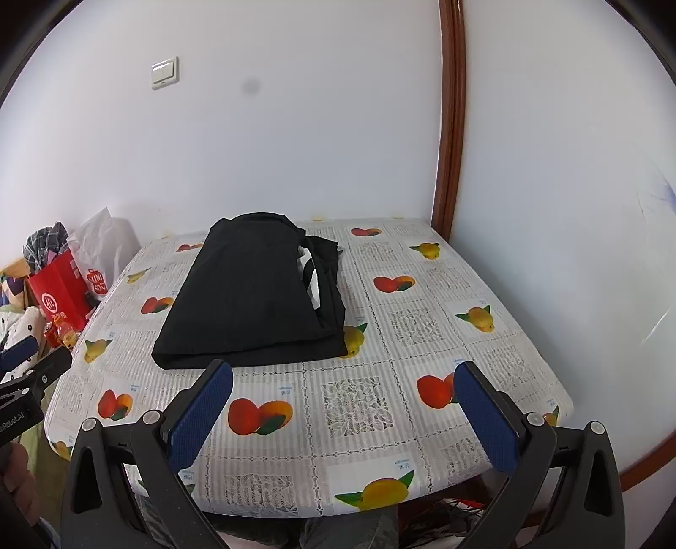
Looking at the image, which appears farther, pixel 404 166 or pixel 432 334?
pixel 404 166

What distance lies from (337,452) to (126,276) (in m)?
0.65

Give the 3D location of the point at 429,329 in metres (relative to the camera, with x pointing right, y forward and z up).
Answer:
(0.141, 0.403, -0.068)

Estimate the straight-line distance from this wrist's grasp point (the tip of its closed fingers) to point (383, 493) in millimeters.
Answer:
205

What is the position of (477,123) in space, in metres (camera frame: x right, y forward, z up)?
(0.312, 0.453, 0.381)

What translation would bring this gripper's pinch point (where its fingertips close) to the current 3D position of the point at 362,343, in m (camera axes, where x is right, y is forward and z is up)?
(0.027, 0.252, -0.046)

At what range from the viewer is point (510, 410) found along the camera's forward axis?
0.07m

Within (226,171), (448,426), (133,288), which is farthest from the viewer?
(226,171)

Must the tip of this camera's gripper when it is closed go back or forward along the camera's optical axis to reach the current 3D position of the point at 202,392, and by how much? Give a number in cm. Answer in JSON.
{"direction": "back", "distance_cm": 5.1}

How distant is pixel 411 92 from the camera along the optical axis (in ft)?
1.70

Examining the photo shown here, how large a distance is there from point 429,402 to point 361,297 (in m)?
0.22

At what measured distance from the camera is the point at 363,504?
202 mm

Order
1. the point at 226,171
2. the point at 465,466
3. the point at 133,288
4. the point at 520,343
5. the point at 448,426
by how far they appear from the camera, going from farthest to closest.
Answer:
the point at 226,171, the point at 133,288, the point at 520,343, the point at 448,426, the point at 465,466

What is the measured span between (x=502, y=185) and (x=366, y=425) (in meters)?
0.52

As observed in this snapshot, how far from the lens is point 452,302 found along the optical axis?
1.499ft

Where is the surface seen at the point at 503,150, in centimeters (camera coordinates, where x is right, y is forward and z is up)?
(33.3, 40.8, 28.5)

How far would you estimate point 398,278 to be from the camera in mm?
509

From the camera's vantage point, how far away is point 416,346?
37.6 cm

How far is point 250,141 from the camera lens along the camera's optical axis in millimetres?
537

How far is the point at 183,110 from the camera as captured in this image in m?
0.43

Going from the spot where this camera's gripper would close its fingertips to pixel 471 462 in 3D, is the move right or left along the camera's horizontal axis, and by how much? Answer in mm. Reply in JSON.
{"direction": "right", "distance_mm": 151}

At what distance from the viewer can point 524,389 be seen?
302mm

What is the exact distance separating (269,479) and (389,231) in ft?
2.02

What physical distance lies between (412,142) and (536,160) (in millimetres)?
364

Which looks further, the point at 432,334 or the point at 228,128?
the point at 228,128

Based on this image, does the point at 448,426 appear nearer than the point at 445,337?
Yes

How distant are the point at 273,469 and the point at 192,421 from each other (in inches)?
8.97
